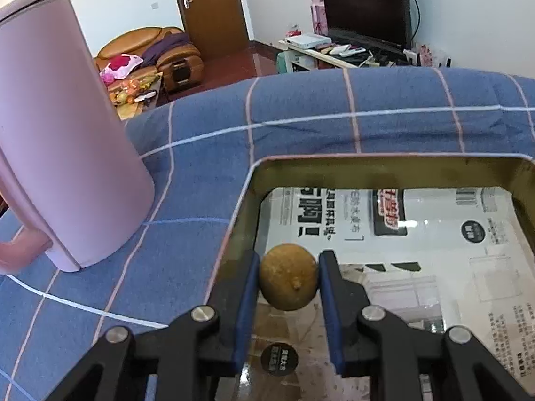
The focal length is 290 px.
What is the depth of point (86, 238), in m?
0.19
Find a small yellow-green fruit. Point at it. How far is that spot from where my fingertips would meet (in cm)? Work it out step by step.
Where the fingertips would meet: pixel (288, 261), depth ≈ 13.1 cm
Small yellow-green fruit: pixel (287, 267), depth ≈ 10.6 cm
Forward = object depth - fingertip depth = 10.6 - 13.1 = -2.5 cm
Right of the fingertips ≈ 0.0 cm
Down from the fingertips ≈ -0.4 cm
Total distance = √(forward² + right² + down²) = √((-2.5)² + 0.0² + (-0.4)²) = 2.5 cm
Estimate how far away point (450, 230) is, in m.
0.17
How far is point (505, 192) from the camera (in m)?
0.17
